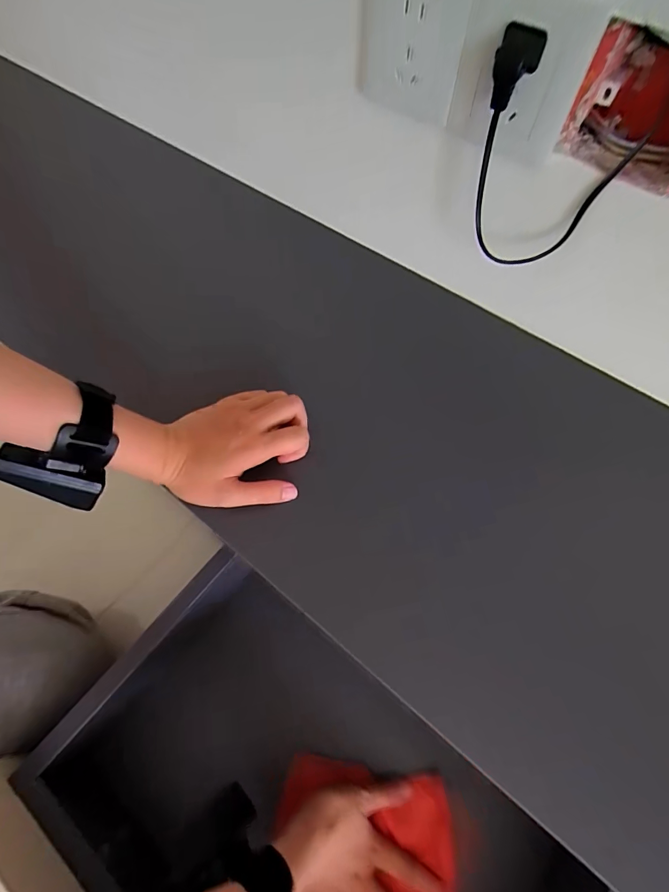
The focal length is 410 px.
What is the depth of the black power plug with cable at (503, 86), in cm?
31.2
